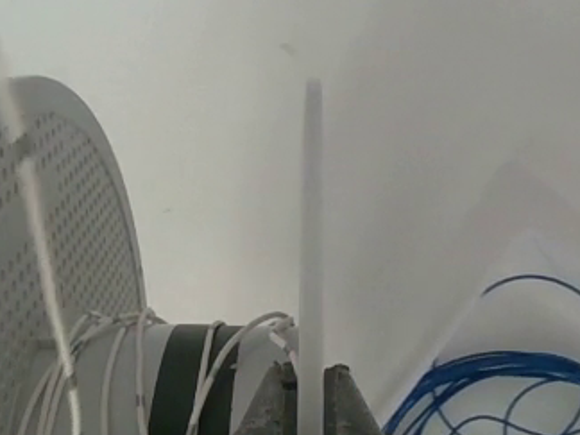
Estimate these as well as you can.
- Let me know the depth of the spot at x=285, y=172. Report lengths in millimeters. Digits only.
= 418
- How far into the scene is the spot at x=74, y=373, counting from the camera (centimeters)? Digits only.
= 16.5
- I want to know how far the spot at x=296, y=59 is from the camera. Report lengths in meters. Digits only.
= 0.439
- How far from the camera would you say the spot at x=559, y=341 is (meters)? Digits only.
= 0.390
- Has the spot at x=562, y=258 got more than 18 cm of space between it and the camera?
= yep
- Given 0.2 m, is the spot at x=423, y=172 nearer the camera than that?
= nope
